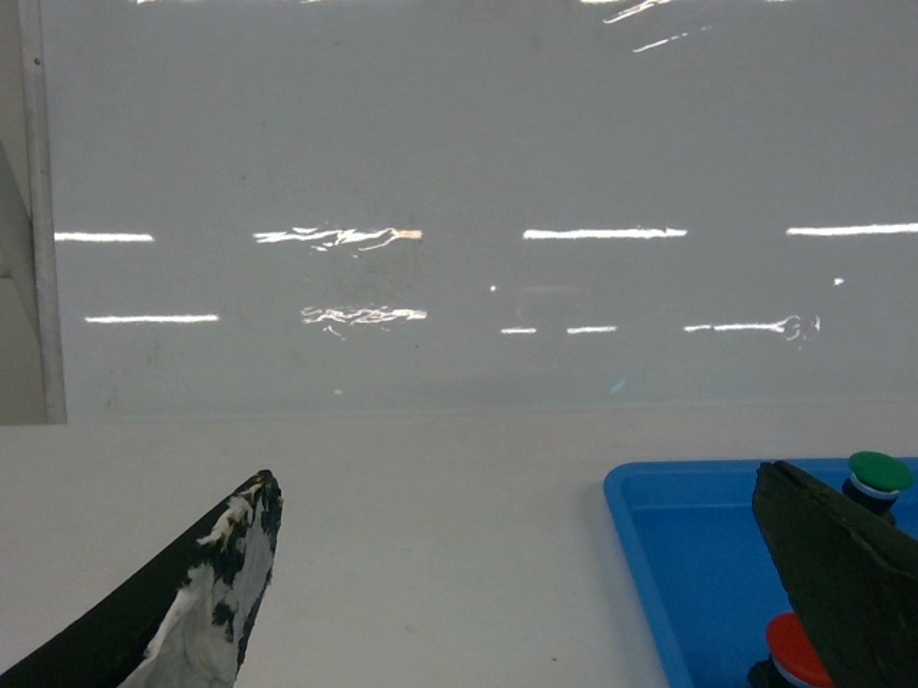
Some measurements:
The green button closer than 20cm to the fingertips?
No.
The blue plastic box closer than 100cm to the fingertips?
Yes.
